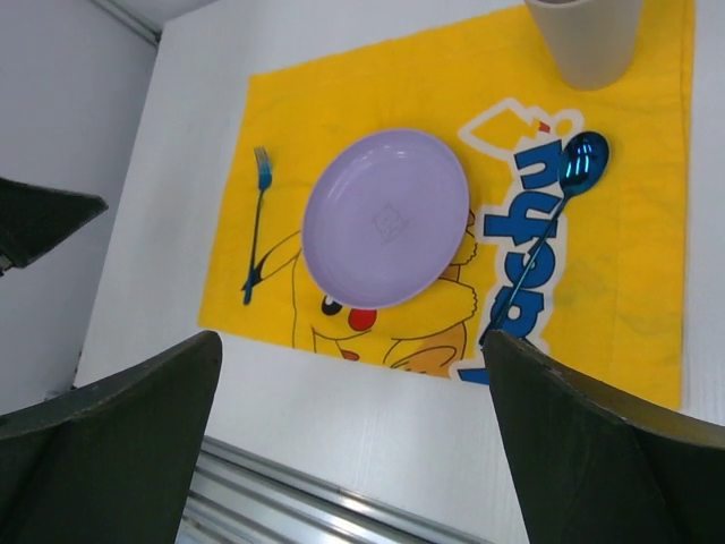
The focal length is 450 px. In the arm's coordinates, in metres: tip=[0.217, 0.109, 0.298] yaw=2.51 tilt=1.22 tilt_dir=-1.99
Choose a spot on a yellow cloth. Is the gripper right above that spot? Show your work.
Yellow cloth: pixel (474, 82)
Going straight down, the gripper lands at: (520, 380)
Gap right in the image ≈ -0.015 m
Gap up in the image ≈ 0.310 m
Image right, in the arm's axes = (cos(yaw), sin(yaw)) = (cos(2.51), sin(2.51)) = (-0.807, 0.590)
Image up, in the arm's axes = (-sin(yaw), cos(yaw)) = (-0.590, -0.807)
Move = gap right × image right + gap up × image up = -0.015 × (-0.807, 0.590) + 0.310 × (-0.590, -0.807) = (-0.171, -0.259) m
New position = tip + move = (0.217, 0.109) + (-0.171, -0.259) = (0.046, -0.150) m
Distance to move = √((-0.171)² + (-0.259)²) = 0.310 m
Lined up (within 0.02 m)? 0.310 ≥ 0.02, so no
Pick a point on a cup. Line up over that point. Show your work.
Cup: pixel (590, 34)
Going straight down, the gripper lands at: (520, 380)
Gap right in the image ≈ 0.094 m
Gap up in the image ≈ 0.245 m
Image right, in the arm's axes = (cos(yaw), sin(yaw)) = (cos(2.51), sin(2.51)) = (-0.807, 0.590)
Image up, in the arm's axes = (-sin(yaw), cos(yaw)) = (-0.590, -0.807)
Move = gap right × image right + gap up × image up = 0.094 × (-0.807, 0.590) + 0.245 × (-0.590, -0.807) = (-0.220, -0.142) m
New position = tip + move = (0.217, 0.109) + (-0.220, -0.142) = (-0.003, -0.033) m
Distance to move = √((-0.220)² + (-0.142)²) = 0.262 m
Lined up before moving (within 0.02 m)? 0.262 ≥ 0.02, so no
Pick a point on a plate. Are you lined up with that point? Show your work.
Plate: pixel (386, 214)
Going straight down, the gripper lands at: (520, 380)
Gap right in the image ≈ -0.124 m
Gap up in the image ≈ 0.181 m
Image right, in the arm's axes = (cos(yaw), sin(yaw)) = (cos(2.51), sin(2.51)) = (-0.807, 0.590)
Image up, in the arm's axes = (-sin(yaw), cos(yaw)) = (-0.590, -0.807)
Move = gap right × image right + gap up × image up = -0.124 × (-0.807, 0.590) + 0.181 × (-0.590, -0.807) = (-0.007, -0.219) m
New position = tip + move = (0.217, 0.109) + (-0.007, -0.219) = (0.210, -0.110) m
Distance to move = √((-0.007)² + (-0.219)²) = 0.219 m
Lined up (within 0.02 m)? 0.219 ≥ 0.02, so no
